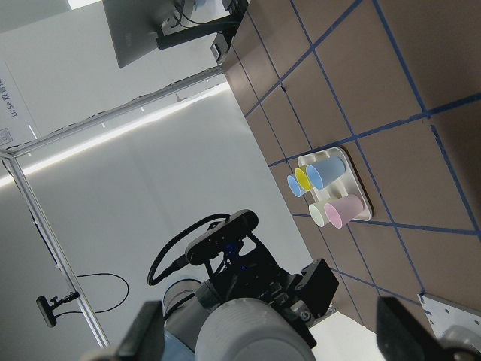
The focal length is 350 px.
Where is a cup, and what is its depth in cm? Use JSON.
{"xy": [343, 210], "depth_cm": 92.5}
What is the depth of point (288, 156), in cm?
127.6
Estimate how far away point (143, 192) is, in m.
2.281
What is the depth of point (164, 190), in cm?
230.6
